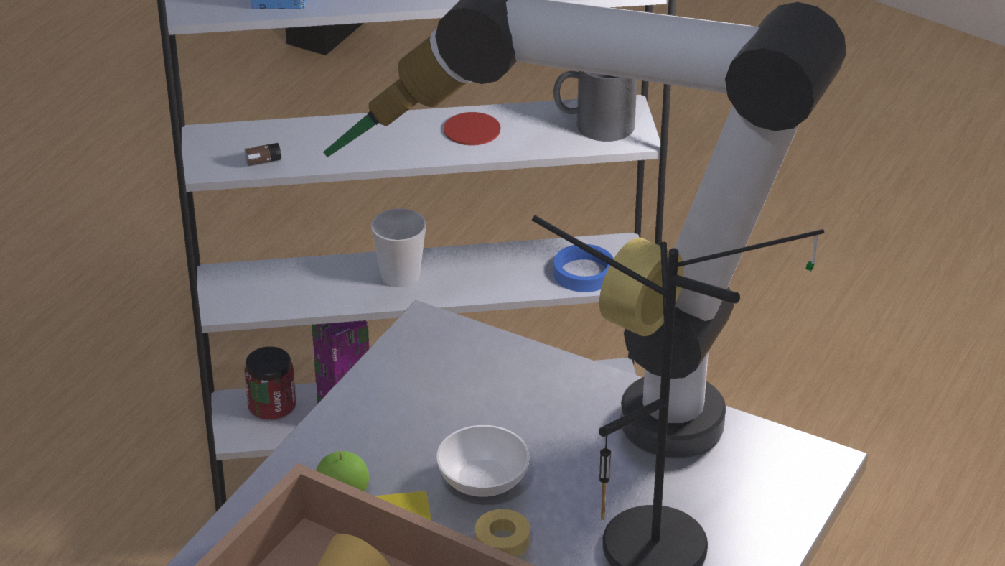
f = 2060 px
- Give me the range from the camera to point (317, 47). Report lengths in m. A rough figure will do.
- About 4.8 metres from the camera.
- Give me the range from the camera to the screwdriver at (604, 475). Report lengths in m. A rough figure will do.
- About 2.3 metres from the camera.
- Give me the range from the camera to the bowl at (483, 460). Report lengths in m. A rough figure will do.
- About 2.6 metres from the camera.
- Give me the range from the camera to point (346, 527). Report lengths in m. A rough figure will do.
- About 2.5 metres from the camera.
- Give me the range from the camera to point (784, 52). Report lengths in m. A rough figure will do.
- About 2.2 metres from the camera.
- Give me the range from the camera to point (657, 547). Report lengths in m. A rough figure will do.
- About 2.4 metres from the camera.
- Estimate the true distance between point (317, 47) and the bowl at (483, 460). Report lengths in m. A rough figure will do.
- About 2.4 metres, straight-line.
